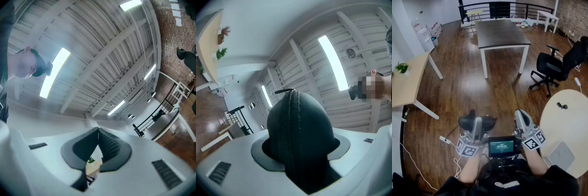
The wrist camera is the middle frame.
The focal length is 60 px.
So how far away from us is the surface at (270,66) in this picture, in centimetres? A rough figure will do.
246 cm
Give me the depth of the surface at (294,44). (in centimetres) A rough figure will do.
137 cm
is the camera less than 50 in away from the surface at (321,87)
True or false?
false
